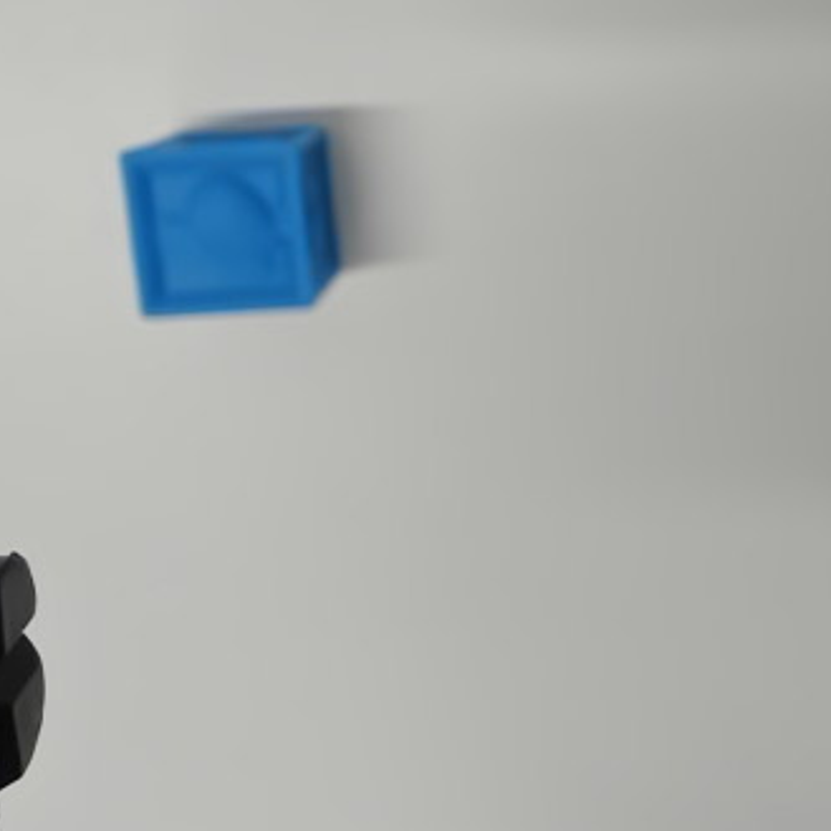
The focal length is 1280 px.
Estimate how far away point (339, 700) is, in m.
0.48
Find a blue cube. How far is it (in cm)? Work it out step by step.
Pixel: (233, 231)
Opposite edges: (133, 226), (332, 214)
Size in pixels = √((332 − 133)² + (226 − 214)²) = 199 px
Physical size ≈ 6.3 cm
Depth = focal length × physical size / size in pixels = 1280 × 6.3 / 199 = 40.5 cm
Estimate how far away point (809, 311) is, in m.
0.46
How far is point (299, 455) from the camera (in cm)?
46.6
